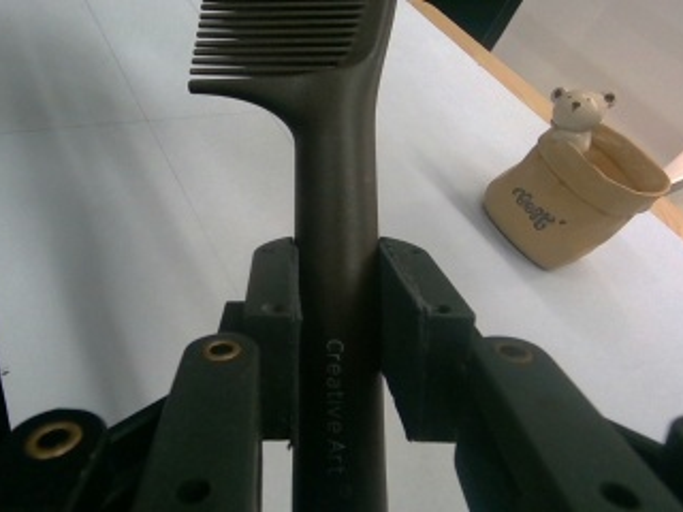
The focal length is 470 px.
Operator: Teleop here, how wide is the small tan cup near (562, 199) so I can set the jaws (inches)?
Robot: 3.9 in wide.
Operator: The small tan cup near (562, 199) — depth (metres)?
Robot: Estimated at 0.287 m.
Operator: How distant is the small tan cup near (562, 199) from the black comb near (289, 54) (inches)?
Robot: Close to 10.0 in.
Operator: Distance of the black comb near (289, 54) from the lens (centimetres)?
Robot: Approximately 9.5 cm.
